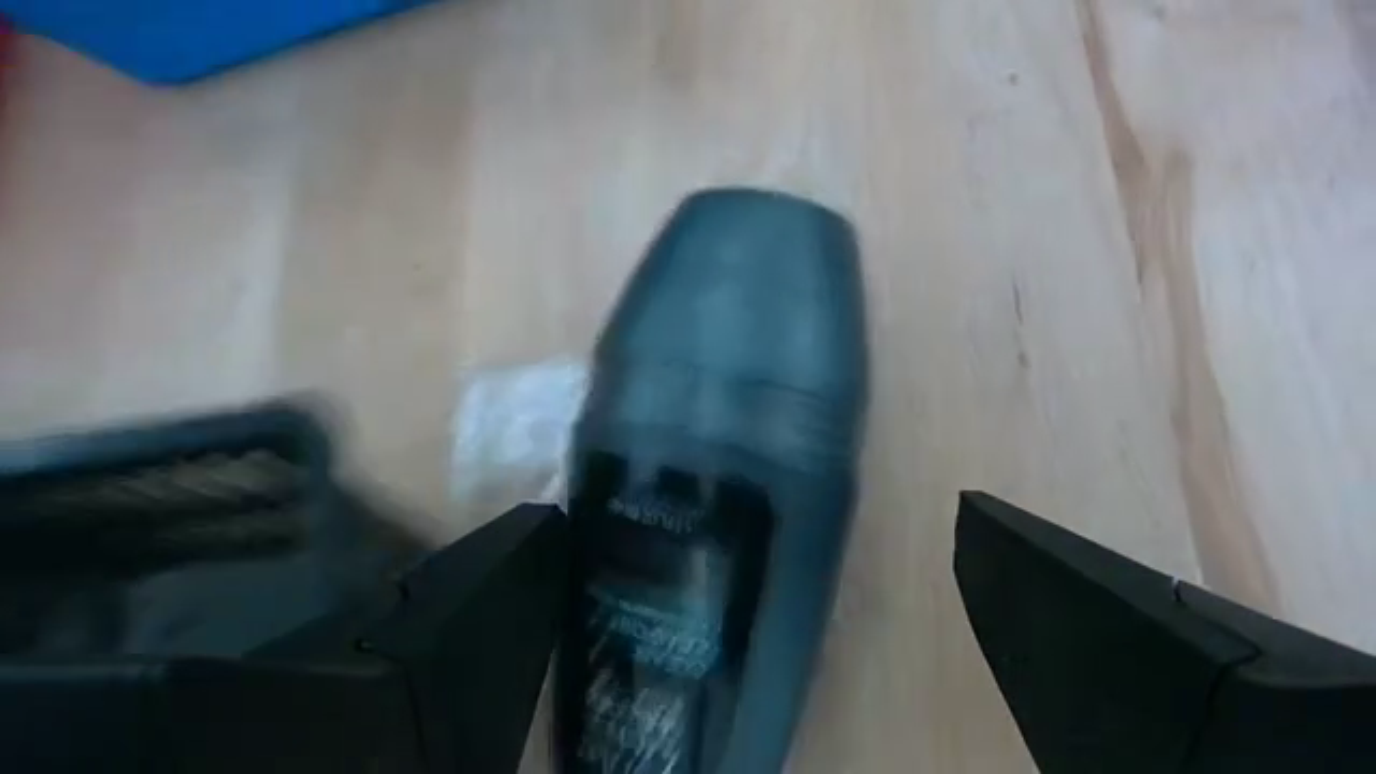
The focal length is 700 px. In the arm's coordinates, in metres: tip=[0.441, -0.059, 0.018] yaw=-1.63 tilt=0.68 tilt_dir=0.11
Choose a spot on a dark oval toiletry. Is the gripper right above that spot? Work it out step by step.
Dark oval toiletry: pixel (723, 411)
Spot straight below the gripper: (758, 515)
Error right in the picture ≈ -0.004 m
Error up in the picture ≈ 0.012 m
Picture right, in the arm's axes = (cos(yaw), sin(yaw)) = (cos(-1.63), sin(-1.63)) = (-0.059, -0.998)
Picture up, in the arm's axes = (-sin(yaw), cos(yaw)) = (0.998, -0.059)
Move = error right × picture right + error up × picture up = -0.004 × (-0.059, -0.998) + 0.012 × (0.998, -0.059) = (0.012, 0.003) m
Goal = tip + move = (0.441, -0.059) + (0.012, 0.003) = (0.453, -0.056) m
Distance to move = √(0.012² + 0.003²) = 0.012 m
Lined up (within 0.02 m)? 0.012 < 0.02, so yes
